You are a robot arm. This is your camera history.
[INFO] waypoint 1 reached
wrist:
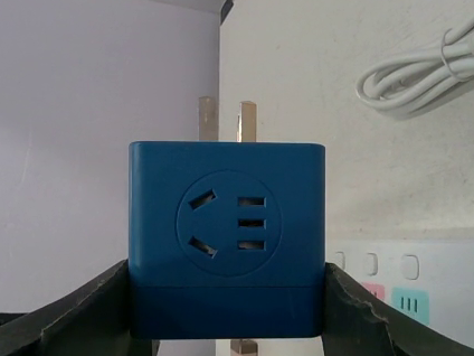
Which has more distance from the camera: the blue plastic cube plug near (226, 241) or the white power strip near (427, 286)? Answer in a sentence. The white power strip is further.
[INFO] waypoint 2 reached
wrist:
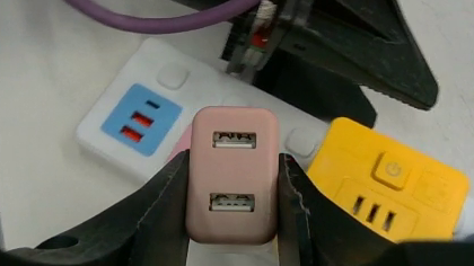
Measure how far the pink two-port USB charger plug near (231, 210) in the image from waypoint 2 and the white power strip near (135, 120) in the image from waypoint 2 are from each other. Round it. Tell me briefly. Around 15 centimeters.
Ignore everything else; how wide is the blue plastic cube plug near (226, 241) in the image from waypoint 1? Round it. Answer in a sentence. I'd estimate 6 centimeters.
